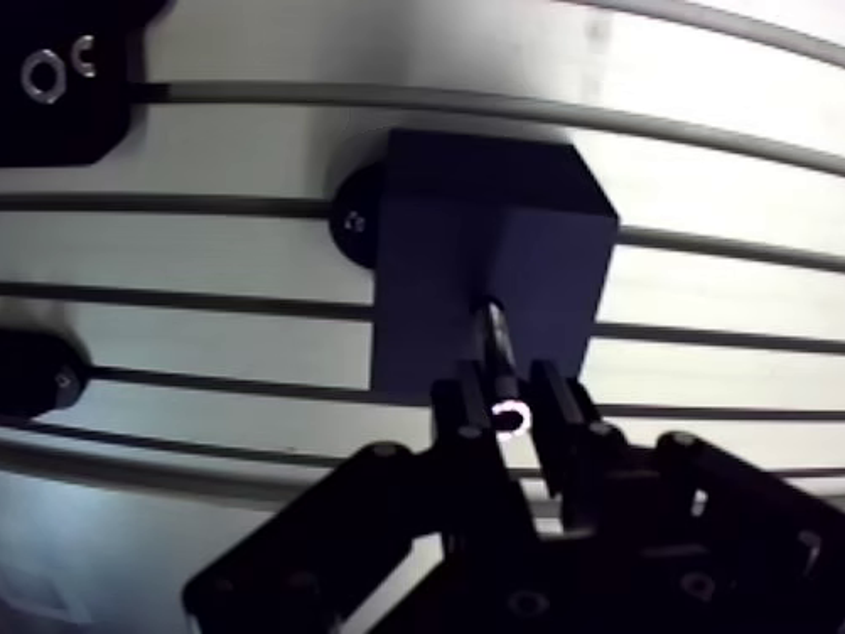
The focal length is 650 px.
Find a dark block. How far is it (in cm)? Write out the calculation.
Location: (500, 221)
Opposite edges: (379, 262), (604, 281)
Apparent span = sqrt((604 - 379)^2 + (281 - 262)^2) = 226 px
True span ≈ 7.3 cm
Distance from the camera = focal length * true span / apparent span = 650 * 7.3 / 226 = 21.0 cm
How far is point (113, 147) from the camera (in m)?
0.24
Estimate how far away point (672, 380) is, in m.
0.31
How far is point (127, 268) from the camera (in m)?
0.29
